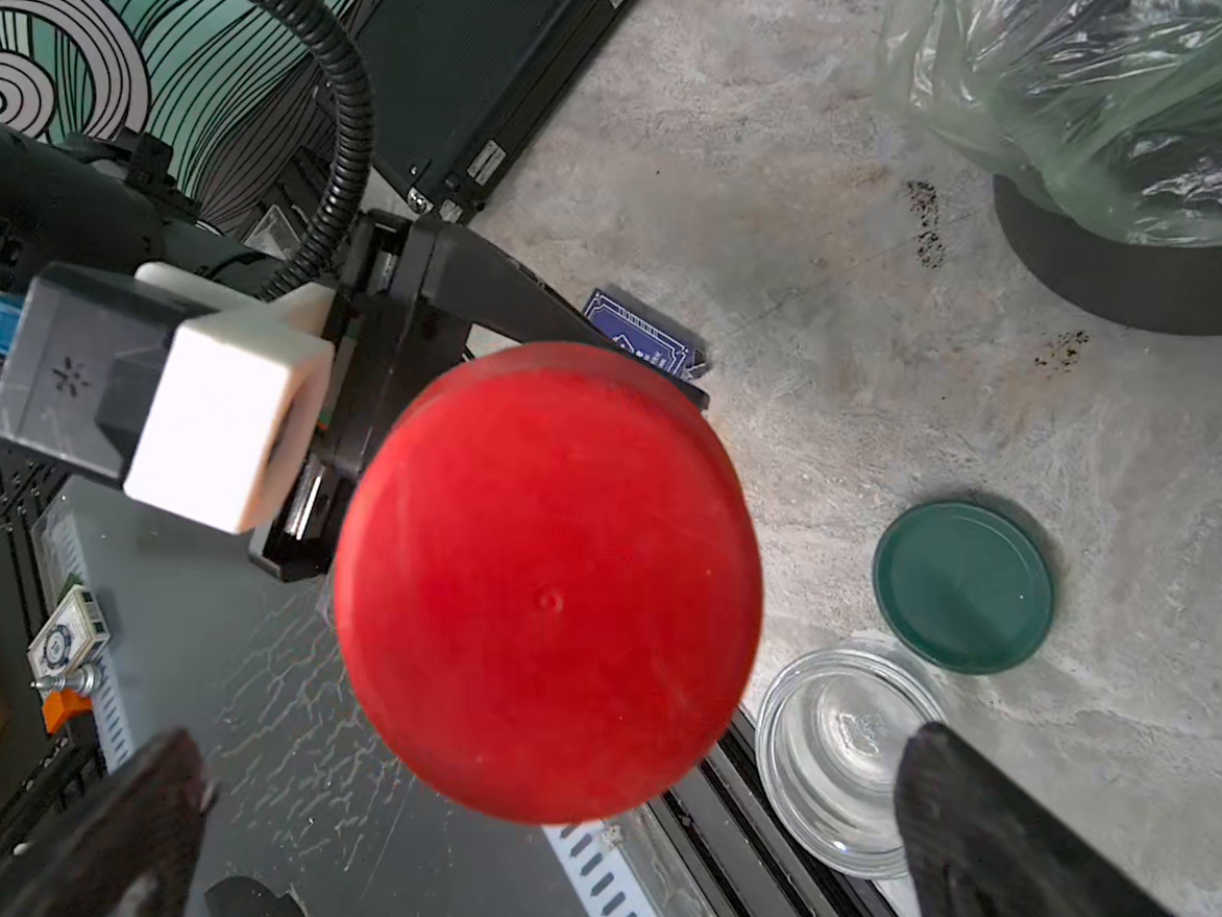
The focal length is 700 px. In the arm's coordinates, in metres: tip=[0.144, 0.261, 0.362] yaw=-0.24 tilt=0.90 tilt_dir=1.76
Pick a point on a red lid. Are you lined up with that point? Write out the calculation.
Red lid: pixel (547, 559)
Going straight down, the gripper lands at: (543, 762)
Error right in the image ≈ 0.005 m
Error up in the image ≈ 0.025 m
Image right, in the arm's axes = (cos(yaw), sin(yaw)) = (cos(-0.24), sin(-0.24)) = (0.971, -0.238)
Image up, in the arm's axes = (-sin(yaw), cos(yaw)) = (0.238, 0.971)
Move = error right * image right + error up * image up = 0.005 * (0.971, -0.238) + 0.025 * (0.238, 0.971) = (0.011, 0.023) m
Target = tip + move = (0.144, 0.261) + (0.011, 0.023) = (0.155, 0.284) m
Distance to move = sqrt(0.011^2 + 0.023^2) = 0.025 m
Lined up (within 0.02 m)? 0.025 >= 0.02, so no
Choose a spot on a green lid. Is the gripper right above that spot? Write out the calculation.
Green lid: pixel (957, 568)
Going straight down, the gripper lands at: (543, 762)
Error right in the image ≈ 0.064 m
Error up in the image ≈ 0.044 m
Image right, in the arm's axes = (cos(yaw), sin(yaw)) = (cos(-0.24), sin(-0.24)) = (0.971, -0.238)
Image up, in the arm's axes = (-sin(yaw), cos(yaw)) = (0.238, 0.971)
Move = error right * image right + error up * image up = 0.064 * (0.971, -0.238) + 0.044 * (0.238, 0.971) = (0.073, 0.027) m
Target = tip + move = (0.144, 0.261) + (0.073, 0.027) = (0.217, 0.288) m
Distance to move = sqrt(0.073^2 + 0.027^2) = 0.078 m
Lined up (within 0.02 m)? 0.078 >= 0.02, so no
